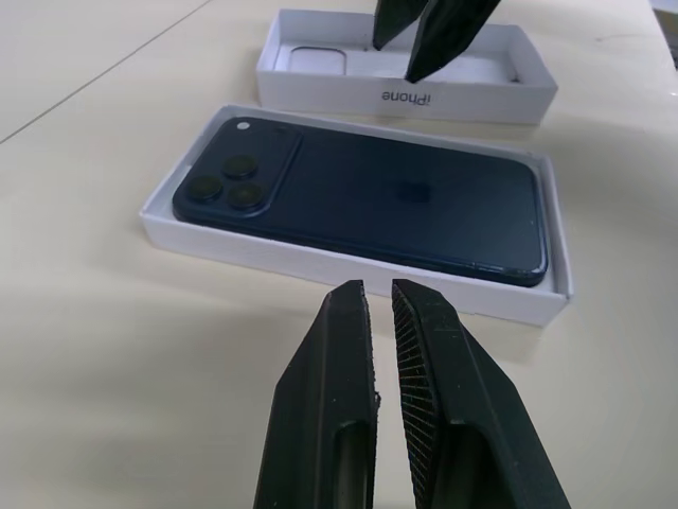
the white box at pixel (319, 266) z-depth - 171 mm
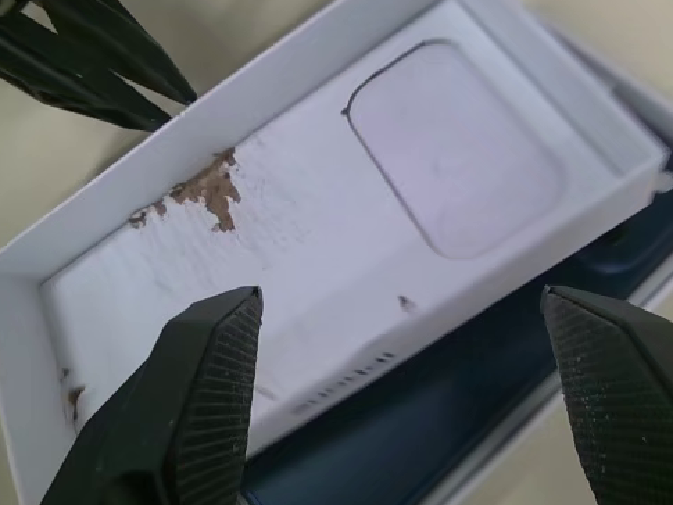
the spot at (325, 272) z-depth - 169 mm
